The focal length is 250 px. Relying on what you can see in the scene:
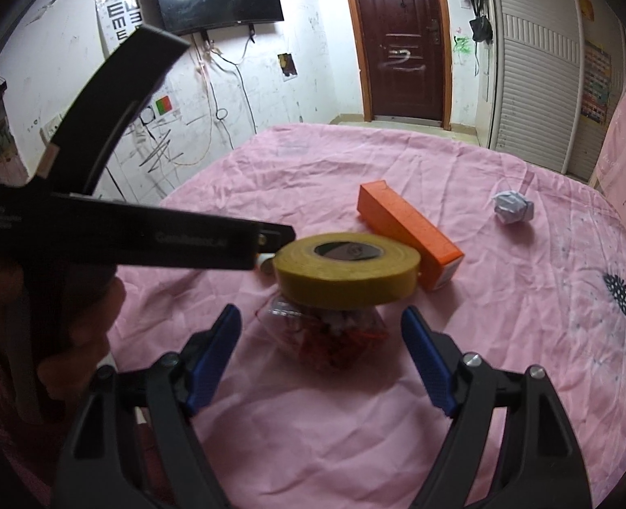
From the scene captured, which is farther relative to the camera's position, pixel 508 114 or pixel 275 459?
pixel 508 114

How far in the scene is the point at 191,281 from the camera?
7.18 inches

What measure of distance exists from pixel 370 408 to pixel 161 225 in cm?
11.7

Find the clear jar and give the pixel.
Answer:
(329, 337)

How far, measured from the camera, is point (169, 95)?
793 mm

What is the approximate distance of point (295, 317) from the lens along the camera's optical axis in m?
0.115

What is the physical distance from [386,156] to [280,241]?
18.3 centimetres

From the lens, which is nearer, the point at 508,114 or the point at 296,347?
the point at 296,347

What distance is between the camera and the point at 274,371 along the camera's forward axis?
0.124m

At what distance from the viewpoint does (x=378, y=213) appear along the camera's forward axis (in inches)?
6.69

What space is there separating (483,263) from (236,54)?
1529 millimetres

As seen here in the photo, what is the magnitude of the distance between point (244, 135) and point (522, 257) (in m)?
1.468

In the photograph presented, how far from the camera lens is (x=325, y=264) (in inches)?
4.59

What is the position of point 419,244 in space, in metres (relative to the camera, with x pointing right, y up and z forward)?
(0.063, 0.006, 0.138)

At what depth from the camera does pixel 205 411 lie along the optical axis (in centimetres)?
10.8

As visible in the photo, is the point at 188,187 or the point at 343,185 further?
the point at 188,187

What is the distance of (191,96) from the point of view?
2.950 ft

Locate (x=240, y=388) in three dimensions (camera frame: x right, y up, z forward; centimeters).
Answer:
(-4.0, -7.3, 11.8)

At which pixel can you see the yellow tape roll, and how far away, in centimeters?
(347, 272), 10.7 centimeters
